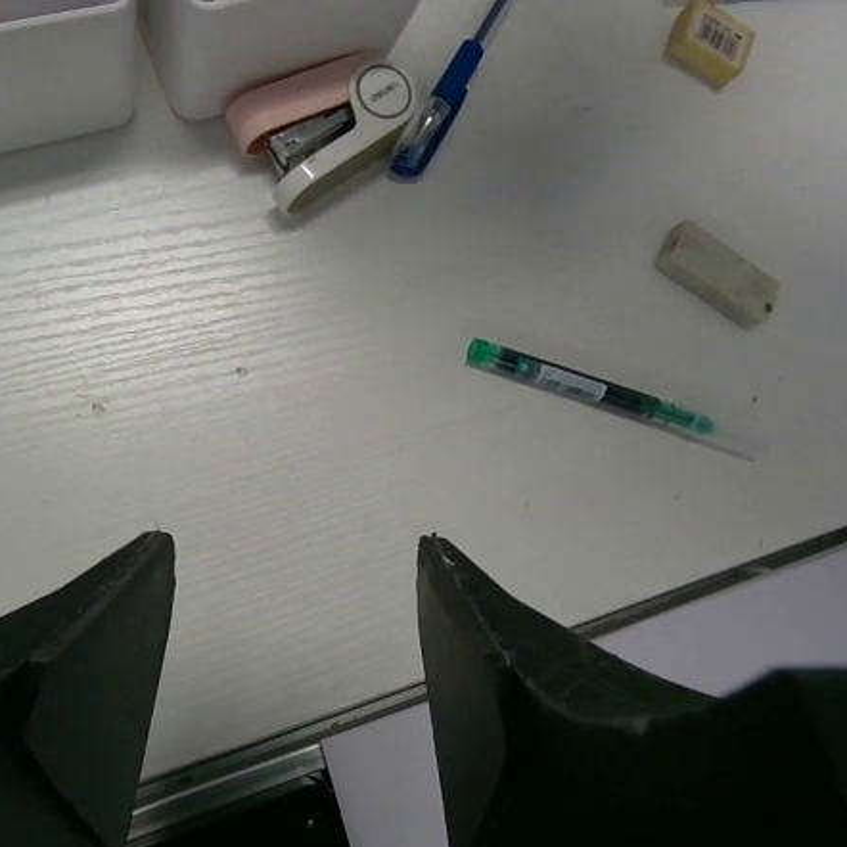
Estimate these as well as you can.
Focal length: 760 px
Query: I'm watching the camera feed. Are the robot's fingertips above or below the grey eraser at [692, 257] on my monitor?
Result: below
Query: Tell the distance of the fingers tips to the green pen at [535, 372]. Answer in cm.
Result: ~18.7 cm
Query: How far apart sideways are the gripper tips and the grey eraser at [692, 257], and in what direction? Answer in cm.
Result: 16.3 cm to the right
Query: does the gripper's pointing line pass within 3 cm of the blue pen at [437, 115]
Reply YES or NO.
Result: NO
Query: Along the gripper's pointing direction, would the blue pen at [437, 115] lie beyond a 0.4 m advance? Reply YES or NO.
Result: NO
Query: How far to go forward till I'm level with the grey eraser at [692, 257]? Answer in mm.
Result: ~189 mm
